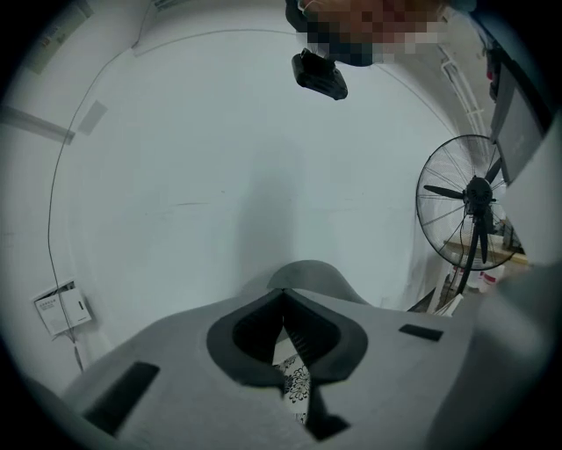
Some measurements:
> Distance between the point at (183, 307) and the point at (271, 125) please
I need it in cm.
83.7 cm.
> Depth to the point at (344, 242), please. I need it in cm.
56.0 cm.
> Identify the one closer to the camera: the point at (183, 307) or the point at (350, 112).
The point at (183, 307).
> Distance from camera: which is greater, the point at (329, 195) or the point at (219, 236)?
The point at (329, 195).
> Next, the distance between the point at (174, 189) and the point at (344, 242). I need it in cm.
72.5 cm.
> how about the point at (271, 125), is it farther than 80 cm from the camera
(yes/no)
No.
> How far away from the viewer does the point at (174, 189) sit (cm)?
39.9 cm.
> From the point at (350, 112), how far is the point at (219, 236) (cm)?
83.5 cm.
